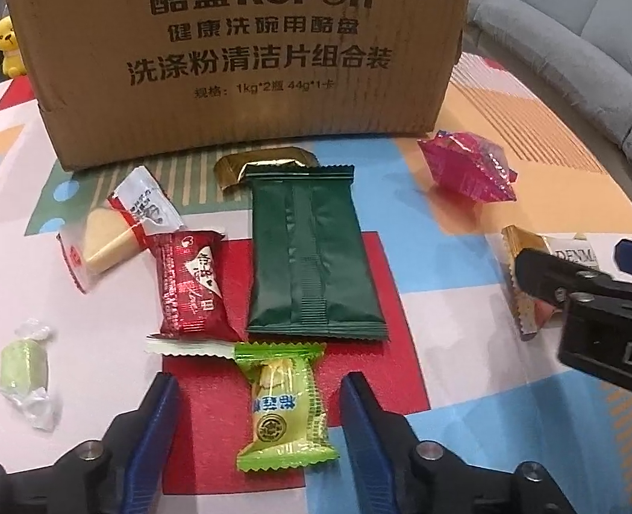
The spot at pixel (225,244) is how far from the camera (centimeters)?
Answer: The spot at pixel (225,244) sits about 15.9 cm away.
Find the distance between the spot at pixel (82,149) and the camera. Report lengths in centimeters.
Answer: 16.4 cm.
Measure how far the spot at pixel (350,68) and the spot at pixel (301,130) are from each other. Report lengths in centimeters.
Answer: It comes to 4.6 cm.
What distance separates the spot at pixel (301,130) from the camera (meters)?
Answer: Its depth is about 0.202 m.
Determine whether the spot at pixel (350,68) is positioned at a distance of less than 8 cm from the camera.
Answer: No
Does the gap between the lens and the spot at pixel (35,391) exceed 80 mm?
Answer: Yes
